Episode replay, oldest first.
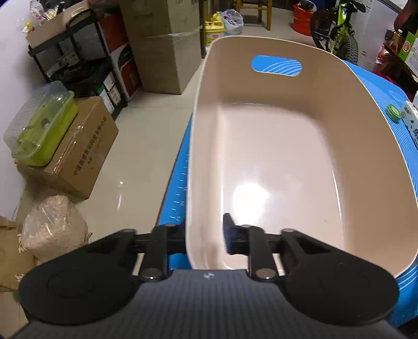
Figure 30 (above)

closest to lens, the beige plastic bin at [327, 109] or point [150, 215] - The beige plastic bin at [327, 109].
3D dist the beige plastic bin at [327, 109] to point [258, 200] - 19.5 cm.
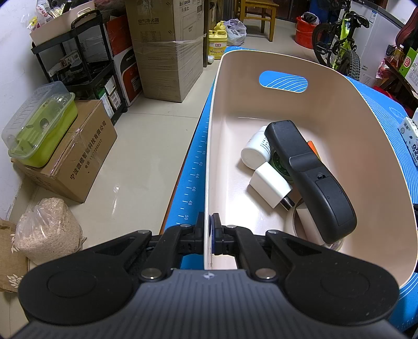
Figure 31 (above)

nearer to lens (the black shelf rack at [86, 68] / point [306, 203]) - Point [306, 203].
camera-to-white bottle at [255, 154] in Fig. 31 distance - 23.9 cm.
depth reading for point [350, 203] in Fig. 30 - 20.5 cm.
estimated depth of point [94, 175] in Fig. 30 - 75.9 cm.
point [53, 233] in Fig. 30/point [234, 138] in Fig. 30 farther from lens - Point [53, 233] in Fig. 30.
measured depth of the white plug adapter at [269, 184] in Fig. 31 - 21.5 cm.
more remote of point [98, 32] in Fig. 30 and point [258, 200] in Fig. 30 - Point [98, 32] in Fig. 30.
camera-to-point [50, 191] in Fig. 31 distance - 70.7 cm.
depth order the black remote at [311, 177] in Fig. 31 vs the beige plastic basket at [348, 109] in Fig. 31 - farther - The beige plastic basket.
